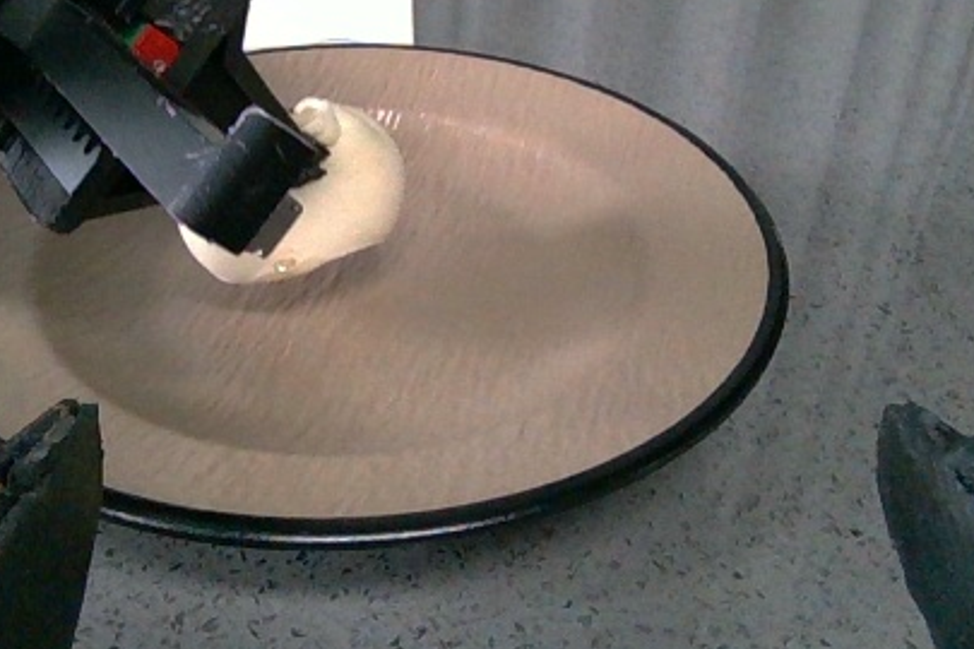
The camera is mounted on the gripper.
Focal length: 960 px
[request] Are the gripper and the bun located at 335,193 aligned to within 1.9 cm?
[reply] nope
[request] how much further forward from the jaw tips to the bun located at 335,193
[reply] 12.6 cm
